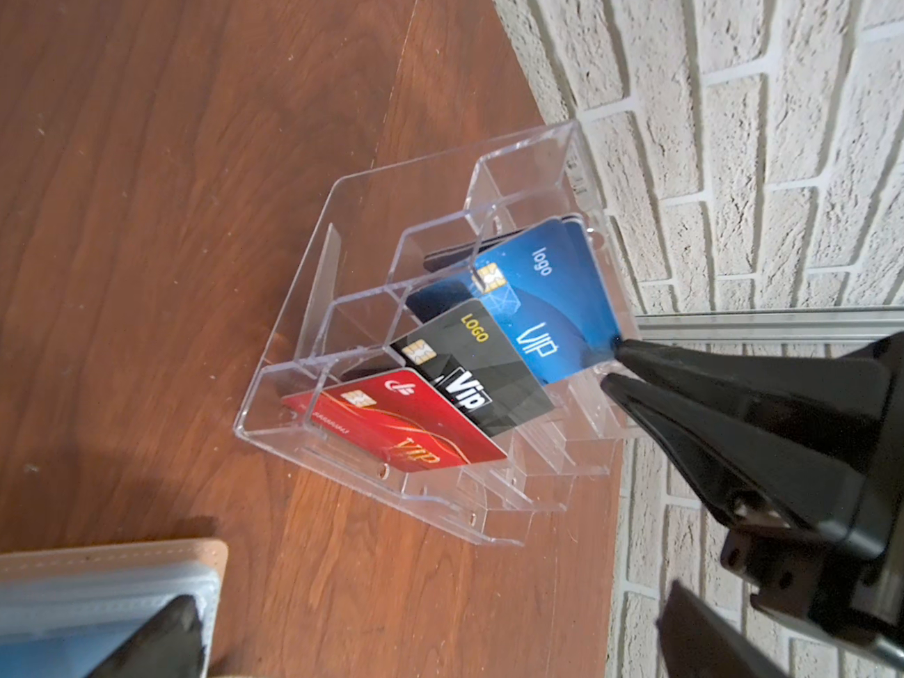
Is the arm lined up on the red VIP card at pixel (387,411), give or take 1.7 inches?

Yes

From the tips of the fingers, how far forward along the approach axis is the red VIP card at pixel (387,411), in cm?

About 8.0 centimetres

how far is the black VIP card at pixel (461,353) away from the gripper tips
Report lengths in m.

About 0.082 metres

